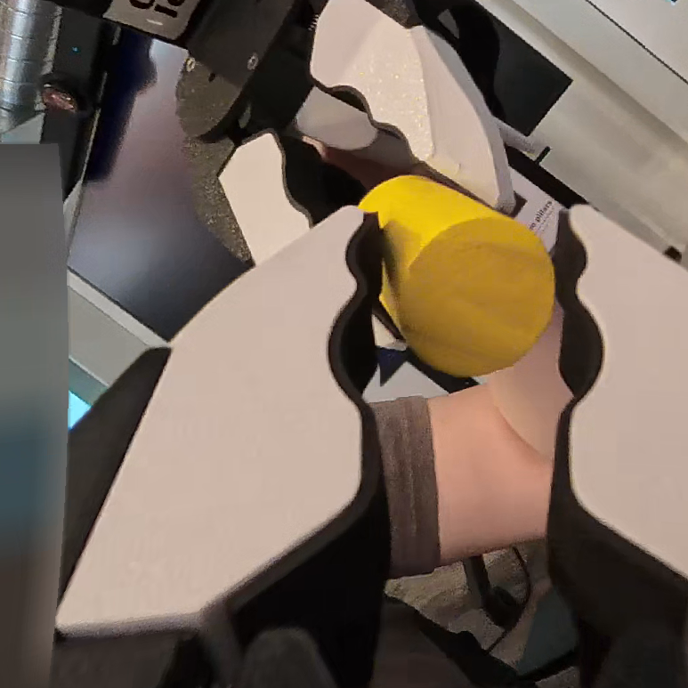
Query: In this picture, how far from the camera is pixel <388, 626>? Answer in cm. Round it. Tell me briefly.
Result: Depth: 48 centimetres.
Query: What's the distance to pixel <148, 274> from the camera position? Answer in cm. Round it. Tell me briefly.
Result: Somewhere near 246 centimetres.
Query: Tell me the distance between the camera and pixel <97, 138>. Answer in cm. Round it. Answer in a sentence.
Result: The camera is 218 centimetres from pixel <97, 138>.
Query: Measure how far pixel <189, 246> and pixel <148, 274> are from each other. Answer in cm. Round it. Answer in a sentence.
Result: The distance is about 20 centimetres.
